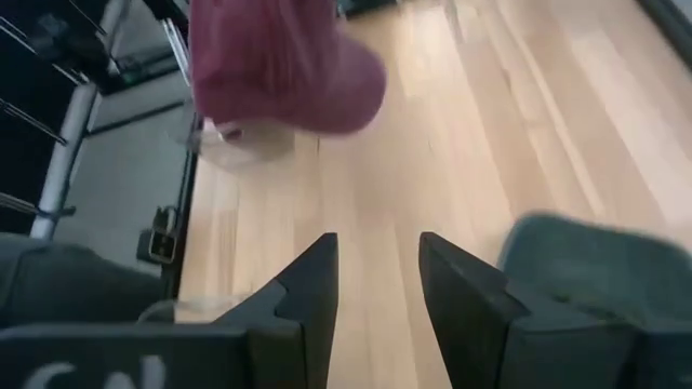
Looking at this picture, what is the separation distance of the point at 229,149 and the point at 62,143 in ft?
9.55

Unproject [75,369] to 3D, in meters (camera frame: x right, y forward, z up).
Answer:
(-0.027, 0.035, -0.018)

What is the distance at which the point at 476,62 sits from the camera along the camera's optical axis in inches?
21.39

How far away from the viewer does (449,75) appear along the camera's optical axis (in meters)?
0.55

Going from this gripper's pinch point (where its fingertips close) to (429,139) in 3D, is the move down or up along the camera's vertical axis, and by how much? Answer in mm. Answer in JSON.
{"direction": "up", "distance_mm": 99}

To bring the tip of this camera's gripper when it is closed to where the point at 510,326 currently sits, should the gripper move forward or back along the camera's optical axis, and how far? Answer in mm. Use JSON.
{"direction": "back", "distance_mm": 51}

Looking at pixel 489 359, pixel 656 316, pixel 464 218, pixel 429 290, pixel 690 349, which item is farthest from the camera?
pixel 464 218

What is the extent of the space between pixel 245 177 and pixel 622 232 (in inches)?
20.00

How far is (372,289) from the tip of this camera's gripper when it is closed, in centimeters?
33.6

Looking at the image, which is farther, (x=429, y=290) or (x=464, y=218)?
(x=464, y=218)

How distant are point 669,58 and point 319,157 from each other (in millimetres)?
487

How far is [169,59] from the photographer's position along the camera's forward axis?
0.81 metres

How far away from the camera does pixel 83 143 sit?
2.75 meters

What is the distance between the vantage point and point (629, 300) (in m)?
0.33

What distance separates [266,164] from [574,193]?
437 mm

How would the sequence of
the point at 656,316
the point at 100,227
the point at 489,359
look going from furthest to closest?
the point at 100,227
the point at 656,316
the point at 489,359

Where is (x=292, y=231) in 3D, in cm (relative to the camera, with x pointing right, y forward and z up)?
(-7.5, 50.4, -5.1)

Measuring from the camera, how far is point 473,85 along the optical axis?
1.723ft

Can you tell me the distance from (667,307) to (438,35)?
1.602 feet

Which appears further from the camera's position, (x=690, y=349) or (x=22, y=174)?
(x=22, y=174)

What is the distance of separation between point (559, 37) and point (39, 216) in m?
3.12

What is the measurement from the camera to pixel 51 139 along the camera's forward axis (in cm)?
264.1

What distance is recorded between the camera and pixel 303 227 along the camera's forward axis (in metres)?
0.50

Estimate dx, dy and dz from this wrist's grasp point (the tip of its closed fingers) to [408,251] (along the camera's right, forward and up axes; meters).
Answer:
(0.069, 0.329, -0.050)

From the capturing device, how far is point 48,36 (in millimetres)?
705

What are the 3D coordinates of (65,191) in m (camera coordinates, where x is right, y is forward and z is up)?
(-2.076, 2.578, 0.033)

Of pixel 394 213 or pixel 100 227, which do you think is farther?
pixel 100 227
